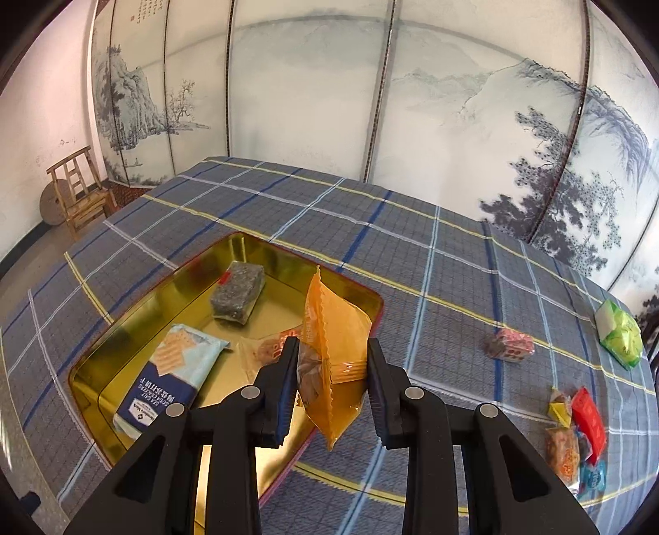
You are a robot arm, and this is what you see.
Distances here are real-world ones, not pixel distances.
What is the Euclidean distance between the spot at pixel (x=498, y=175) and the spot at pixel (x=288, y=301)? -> 0.591 metres
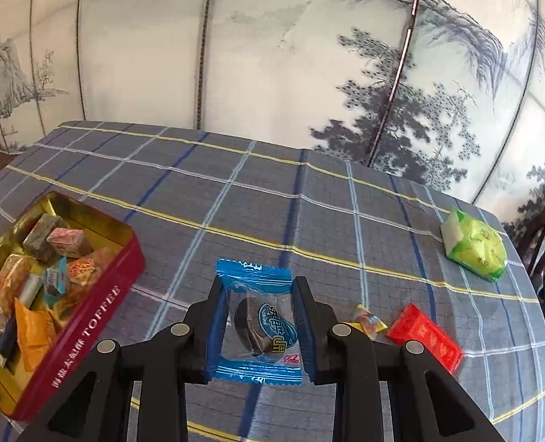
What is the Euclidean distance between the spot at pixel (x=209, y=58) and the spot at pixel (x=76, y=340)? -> 0.658 metres
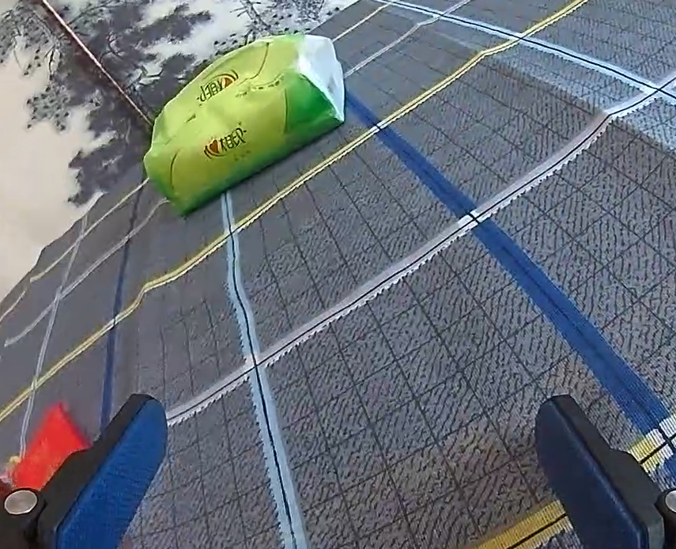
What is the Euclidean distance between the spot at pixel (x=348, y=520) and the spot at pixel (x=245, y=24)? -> 0.655 metres
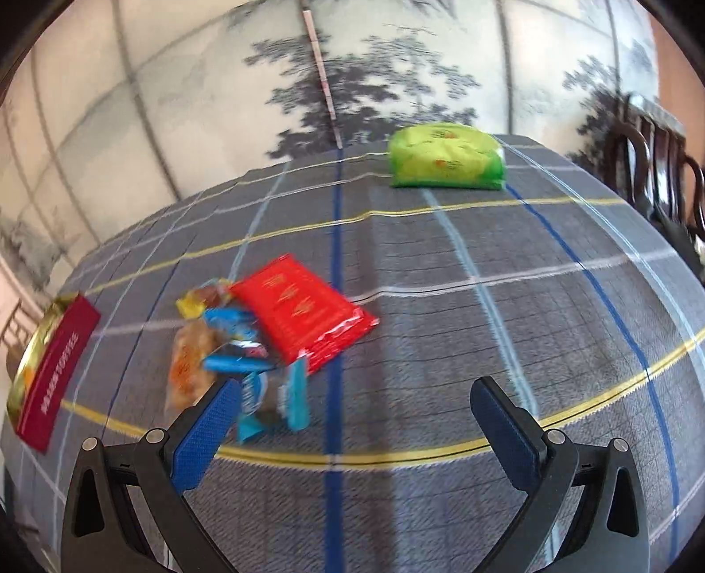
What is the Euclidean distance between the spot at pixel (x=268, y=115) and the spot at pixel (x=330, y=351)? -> 0.622 metres
